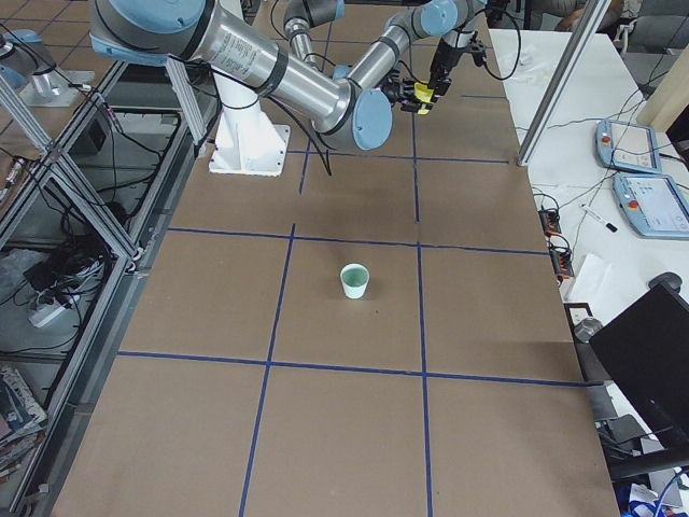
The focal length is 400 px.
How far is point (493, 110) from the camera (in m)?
1.636
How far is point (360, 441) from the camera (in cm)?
91.7
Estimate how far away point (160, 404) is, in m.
0.963
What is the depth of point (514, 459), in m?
0.896
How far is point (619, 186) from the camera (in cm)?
149.3
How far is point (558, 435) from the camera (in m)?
0.926
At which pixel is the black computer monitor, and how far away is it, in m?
(644, 352), 0.832 m
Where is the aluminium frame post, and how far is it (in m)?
(592, 17), 1.014 m
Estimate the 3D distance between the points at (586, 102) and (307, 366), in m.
1.774
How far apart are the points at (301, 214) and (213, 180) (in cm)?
35.5
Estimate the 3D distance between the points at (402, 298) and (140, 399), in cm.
71.8
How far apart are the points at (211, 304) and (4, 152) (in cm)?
111.7
